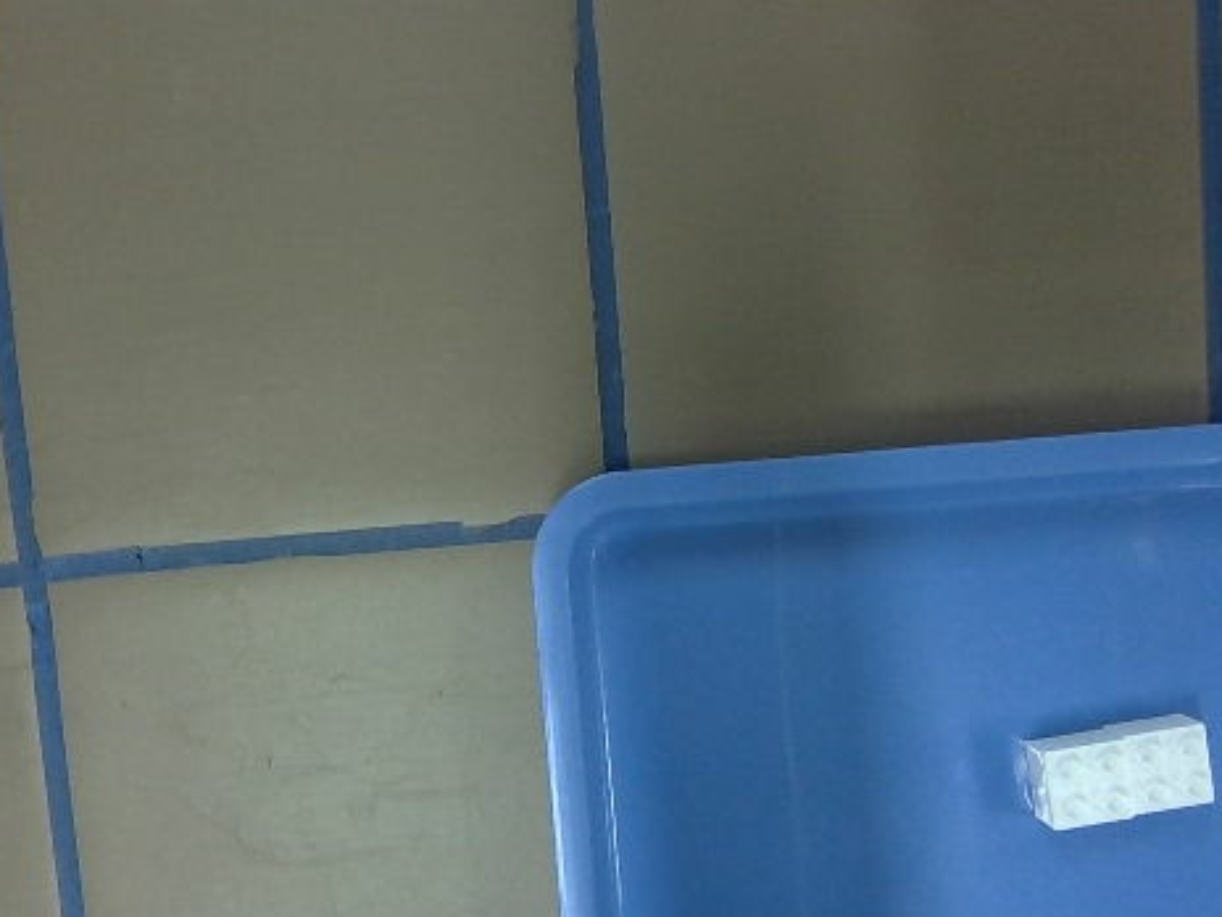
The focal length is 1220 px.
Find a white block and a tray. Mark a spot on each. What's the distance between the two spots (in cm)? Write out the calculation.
White block: pixel (1149, 765), depth: about 47.4 cm
Tray: pixel (804, 654), depth: about 49.2 cm
Offset in the image plane: about 13.6 cm
Depth offset = 49.2 - 47.4 = 1.8 cm
Straight-line distance = sqrt(offset in the image plane^2 + depth offset^2) = sqrt(13.6^2 + 1.8^2) = 13.7 cm
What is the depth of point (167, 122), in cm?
48.2
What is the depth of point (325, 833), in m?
0.502
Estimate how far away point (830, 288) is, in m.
0.483
